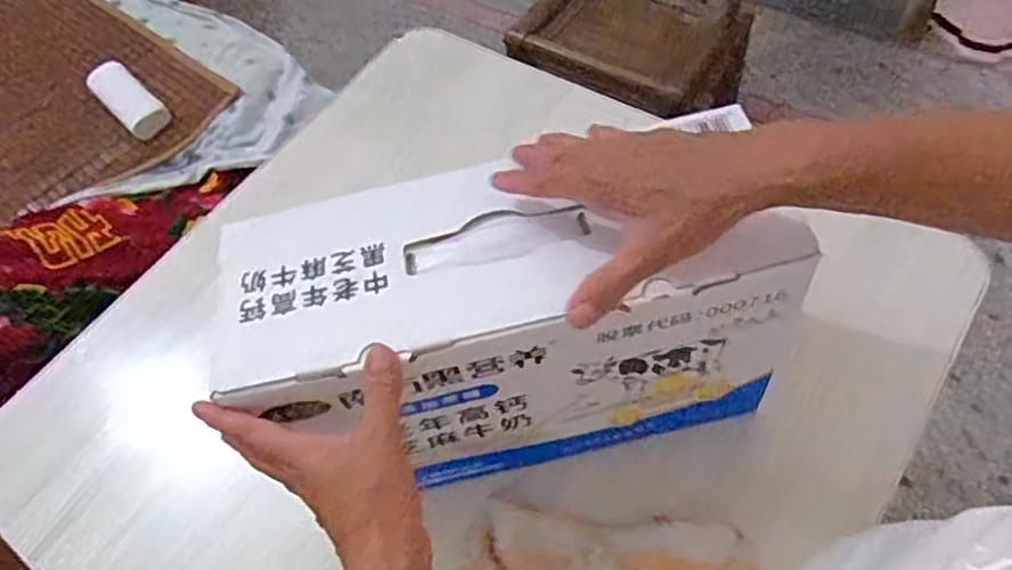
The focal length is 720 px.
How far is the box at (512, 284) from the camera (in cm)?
49.4
